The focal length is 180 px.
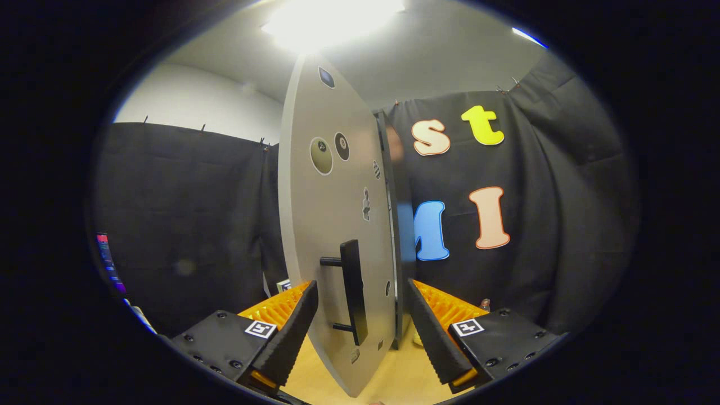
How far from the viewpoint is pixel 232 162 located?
1028mm

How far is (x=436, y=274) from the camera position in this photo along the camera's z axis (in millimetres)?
697

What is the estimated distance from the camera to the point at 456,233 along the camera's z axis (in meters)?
0.67

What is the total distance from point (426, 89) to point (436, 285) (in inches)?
75.30

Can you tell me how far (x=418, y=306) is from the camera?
0.11 m

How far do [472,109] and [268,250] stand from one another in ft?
5.00

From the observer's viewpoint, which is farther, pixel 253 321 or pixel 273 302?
pixel 273 302

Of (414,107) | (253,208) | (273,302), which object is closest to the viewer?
(273,302)

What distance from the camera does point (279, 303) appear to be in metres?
0.10

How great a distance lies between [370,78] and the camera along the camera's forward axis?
150.2 centimetres

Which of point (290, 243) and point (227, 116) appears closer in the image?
point (290, 243)

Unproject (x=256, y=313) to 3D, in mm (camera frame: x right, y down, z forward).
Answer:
(-67, 73, 81)

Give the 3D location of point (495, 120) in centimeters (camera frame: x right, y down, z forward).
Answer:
(58.8, -46.4, 58.3)

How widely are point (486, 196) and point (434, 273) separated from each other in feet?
1.40

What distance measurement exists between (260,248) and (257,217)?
0.25 meters

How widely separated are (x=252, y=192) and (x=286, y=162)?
1244 millimetres

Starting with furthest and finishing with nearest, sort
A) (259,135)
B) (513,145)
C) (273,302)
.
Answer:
(259,135)
(513,145)
(273,302)

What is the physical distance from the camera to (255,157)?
120.3 cm

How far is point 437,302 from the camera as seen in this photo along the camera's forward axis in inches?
4.01

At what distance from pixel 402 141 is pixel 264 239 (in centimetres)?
112.1

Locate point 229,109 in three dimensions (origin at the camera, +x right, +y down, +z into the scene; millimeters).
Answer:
(-1382, -1174, 1204)

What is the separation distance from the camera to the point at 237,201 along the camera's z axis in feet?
3.42

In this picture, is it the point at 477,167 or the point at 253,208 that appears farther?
the point at 253,208
